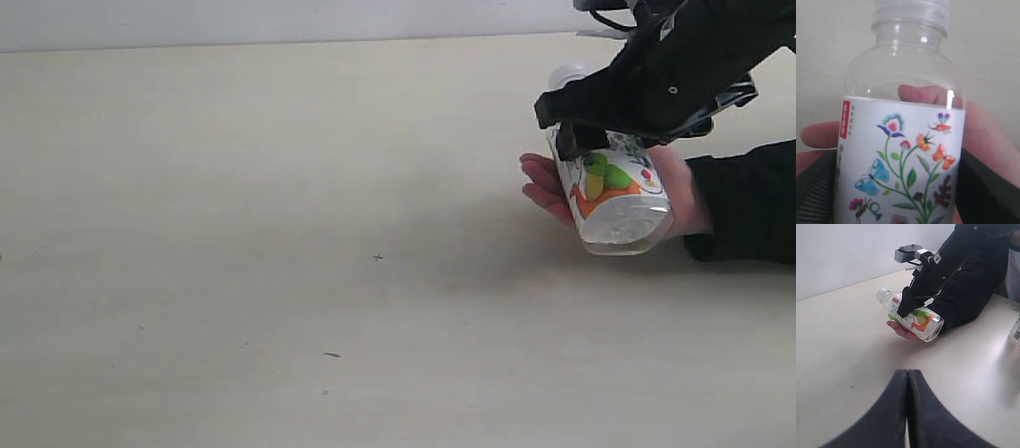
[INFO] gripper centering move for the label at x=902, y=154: right: 0.2 cm, then up: 2.6 cm
